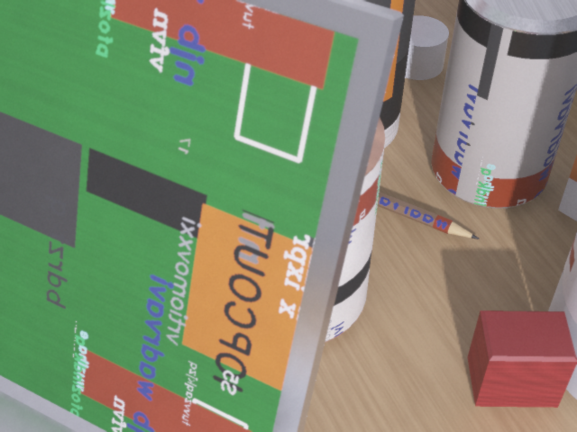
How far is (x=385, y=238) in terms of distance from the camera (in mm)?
471

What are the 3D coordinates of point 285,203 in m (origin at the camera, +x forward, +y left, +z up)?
(0.285, 0.001, 0.004)

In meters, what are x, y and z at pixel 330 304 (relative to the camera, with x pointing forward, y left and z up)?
(0.297, -0.014, -0.030)

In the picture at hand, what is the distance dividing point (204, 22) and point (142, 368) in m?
0.14

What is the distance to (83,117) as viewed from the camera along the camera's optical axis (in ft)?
1.02

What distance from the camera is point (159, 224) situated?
1.025ft

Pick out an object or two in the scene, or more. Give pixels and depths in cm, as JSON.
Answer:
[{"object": "cap", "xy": [426, 48], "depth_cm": 54.8}]

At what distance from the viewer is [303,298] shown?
0.30m

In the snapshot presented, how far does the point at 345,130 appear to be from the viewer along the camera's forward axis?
266 mm

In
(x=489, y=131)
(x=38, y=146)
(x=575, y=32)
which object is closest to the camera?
(x=38, y=146)

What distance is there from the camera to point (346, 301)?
0.41 metres

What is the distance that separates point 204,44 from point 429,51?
300 millimetres

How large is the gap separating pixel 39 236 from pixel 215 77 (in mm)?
109

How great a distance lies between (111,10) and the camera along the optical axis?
0.945ft

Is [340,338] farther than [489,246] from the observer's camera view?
No

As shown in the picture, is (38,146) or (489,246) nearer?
(38,146)

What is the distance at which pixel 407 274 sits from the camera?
454 millimetres

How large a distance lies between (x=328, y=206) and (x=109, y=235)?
92mm
